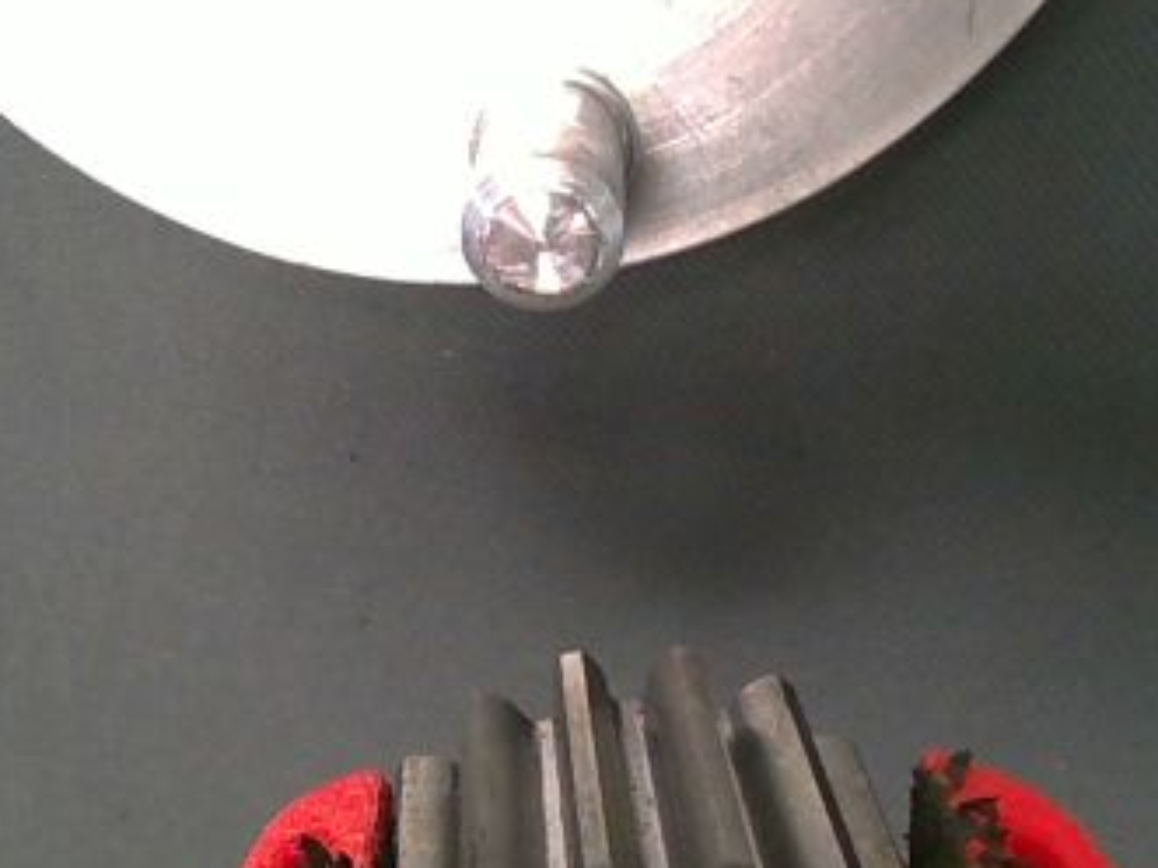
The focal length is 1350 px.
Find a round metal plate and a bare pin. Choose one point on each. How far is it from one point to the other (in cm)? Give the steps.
Round metal plate: pixel (103, 12), depth ≈ 12.3 cm
Bare pin: pixel (551, 218), depth ≈ 11.4 cm
Gap in the image plane ≈ 4.6 cm
Depth gap = 12.3 − 11.4 = 0.9 cm
Straight-line distance = √(gap in the image plane² + depth gap²) = √(4.6² + 0.9²) = 4.7 cm
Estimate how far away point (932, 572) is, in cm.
16.0
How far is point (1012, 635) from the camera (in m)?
0.16
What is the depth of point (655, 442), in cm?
15.1
